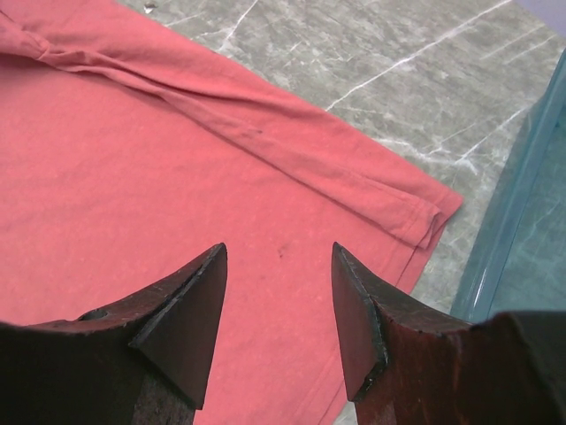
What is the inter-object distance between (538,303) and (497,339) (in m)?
0.36

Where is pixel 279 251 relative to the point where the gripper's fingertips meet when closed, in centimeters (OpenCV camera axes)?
(-0.4, 1.8, 16.4)

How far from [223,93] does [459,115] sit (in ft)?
0.78

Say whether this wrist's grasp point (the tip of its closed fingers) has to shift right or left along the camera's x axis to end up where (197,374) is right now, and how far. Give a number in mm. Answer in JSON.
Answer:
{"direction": "left", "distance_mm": 22}

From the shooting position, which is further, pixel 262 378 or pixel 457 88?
pixel 457 88

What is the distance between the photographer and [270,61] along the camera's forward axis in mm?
355

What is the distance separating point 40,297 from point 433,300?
34.5cm

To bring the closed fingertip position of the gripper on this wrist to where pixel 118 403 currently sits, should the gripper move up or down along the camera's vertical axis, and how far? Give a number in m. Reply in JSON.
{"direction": "down", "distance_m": 0.017}

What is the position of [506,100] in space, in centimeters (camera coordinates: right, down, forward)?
(22.6, -11.5, 36.0)

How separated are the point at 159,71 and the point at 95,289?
211 mm

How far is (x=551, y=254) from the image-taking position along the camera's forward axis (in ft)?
1.08

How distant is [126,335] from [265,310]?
0.821 feet

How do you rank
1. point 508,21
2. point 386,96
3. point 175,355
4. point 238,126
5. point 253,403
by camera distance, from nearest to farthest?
point 175,355 < point 253,403 < point 238,126 < point 386,96 < point 508,21

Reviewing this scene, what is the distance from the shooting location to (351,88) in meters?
0.35

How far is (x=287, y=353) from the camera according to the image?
297mm

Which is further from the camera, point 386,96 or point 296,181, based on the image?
point 386,96

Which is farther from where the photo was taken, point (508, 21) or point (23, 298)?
point (508, 21)

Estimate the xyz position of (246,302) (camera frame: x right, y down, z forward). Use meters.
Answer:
(-0.038, 0.080, 0.303)

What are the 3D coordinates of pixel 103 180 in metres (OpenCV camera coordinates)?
(-0.171, -0.028, 0.318)

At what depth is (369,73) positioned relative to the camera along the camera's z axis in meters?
0.36

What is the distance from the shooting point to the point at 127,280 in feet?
0.99

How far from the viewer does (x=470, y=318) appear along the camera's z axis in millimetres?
235

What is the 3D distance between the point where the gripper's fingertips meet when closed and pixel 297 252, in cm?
16.7

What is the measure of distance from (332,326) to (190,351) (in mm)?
225

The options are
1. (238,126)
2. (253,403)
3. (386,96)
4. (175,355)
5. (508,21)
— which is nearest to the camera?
(175,355)

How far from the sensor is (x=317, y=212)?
32.3cm

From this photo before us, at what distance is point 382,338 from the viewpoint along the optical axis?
0.212ft
